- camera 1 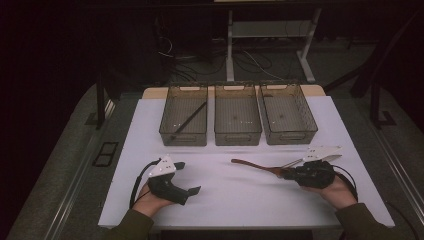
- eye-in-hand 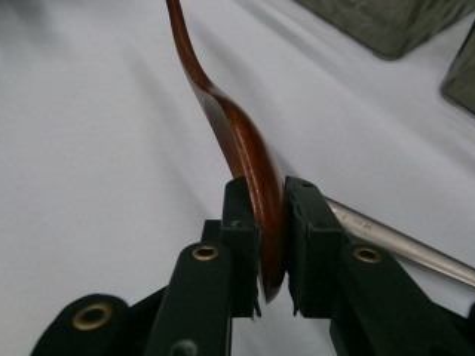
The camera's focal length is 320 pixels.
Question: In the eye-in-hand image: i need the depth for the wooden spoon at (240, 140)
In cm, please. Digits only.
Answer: 9

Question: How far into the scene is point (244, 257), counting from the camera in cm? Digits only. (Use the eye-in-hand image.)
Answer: 7

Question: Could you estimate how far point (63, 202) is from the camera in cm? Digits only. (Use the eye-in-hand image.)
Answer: 17

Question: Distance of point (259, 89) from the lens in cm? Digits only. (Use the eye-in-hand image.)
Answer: 19

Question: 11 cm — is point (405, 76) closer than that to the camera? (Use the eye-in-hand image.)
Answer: Nope.

